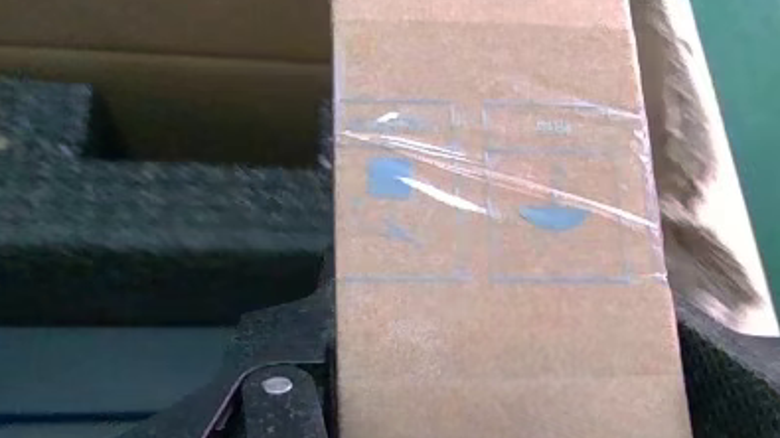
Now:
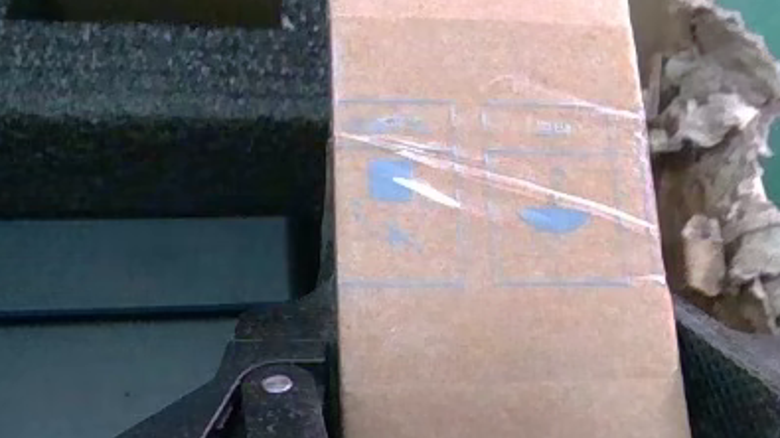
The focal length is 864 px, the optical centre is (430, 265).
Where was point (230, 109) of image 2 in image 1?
[273, 241]
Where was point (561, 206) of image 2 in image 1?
moved
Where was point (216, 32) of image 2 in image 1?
[262, 171]
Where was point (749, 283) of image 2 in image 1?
out of view
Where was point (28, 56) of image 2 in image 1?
[98, 192]
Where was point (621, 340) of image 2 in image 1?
moved
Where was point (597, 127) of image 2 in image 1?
moved
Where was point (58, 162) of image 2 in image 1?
[117, 282]
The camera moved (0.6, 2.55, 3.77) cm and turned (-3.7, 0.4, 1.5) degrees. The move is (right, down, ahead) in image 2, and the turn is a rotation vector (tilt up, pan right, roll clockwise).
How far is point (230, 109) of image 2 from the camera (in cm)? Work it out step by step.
Same point in image 1: (273, 241)
Lens distortion: small
Corrected for the turn = (273, 241) rotated by (3.7, -0.4, -1.5) degrees = (265, 189)
Shift in y = 189 - 109 = 80 px
Pixels from centre = 189 - 265 = -76 px
Depth = (focal length * move down - pixels from centre * move ahead) / shift = (864 * 2.55 - (-76) * 3.77) / 80 = (2203.2 - (-286.52)) / 80 = 2489.72 / 80 = 31.1 cm
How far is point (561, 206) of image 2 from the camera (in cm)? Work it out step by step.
Same point in image 1: it moved, so can't triangulate
Estimated depth ≈ 13.3 cm
